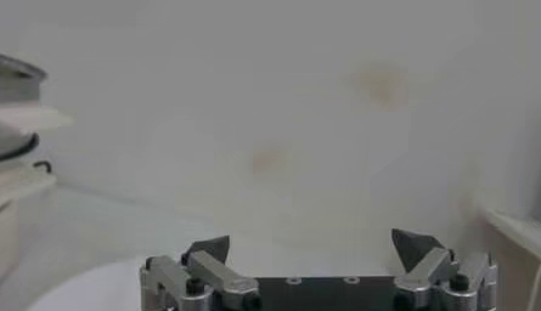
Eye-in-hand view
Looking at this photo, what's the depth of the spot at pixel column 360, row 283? Approx. 16.2 centimetres
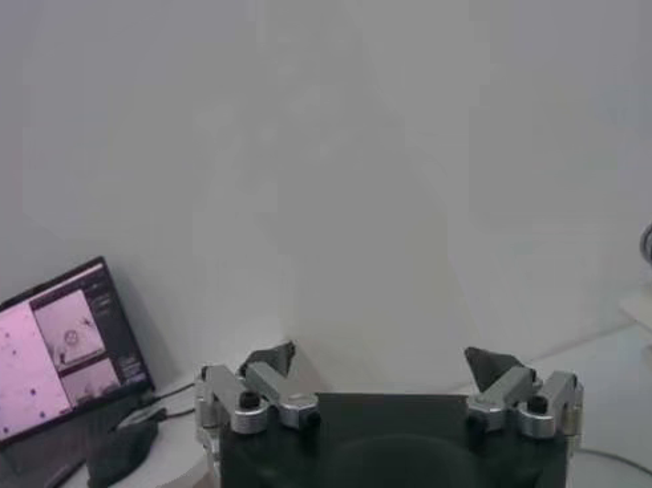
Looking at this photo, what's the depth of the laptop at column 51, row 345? Approx. 81.8 centimetres
